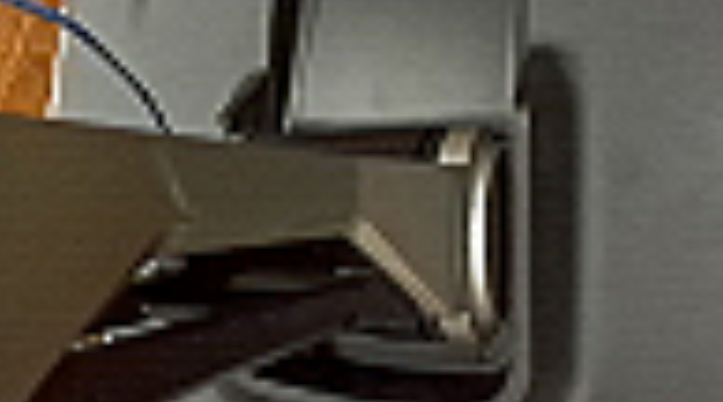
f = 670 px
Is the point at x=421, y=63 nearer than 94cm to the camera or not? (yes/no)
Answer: yes
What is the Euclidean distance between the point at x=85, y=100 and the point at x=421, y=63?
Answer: Somewhere around 29cm.
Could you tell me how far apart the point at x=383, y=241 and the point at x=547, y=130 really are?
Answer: It's about 16cm.
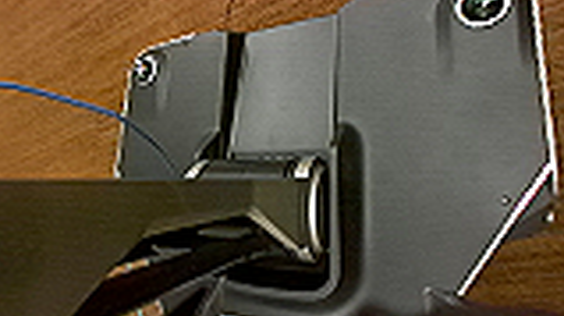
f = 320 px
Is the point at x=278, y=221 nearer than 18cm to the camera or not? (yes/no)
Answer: no
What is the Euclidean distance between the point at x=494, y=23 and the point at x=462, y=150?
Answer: Somewhere around 15cm.
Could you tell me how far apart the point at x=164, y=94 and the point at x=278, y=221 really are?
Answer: It's about 38cm.
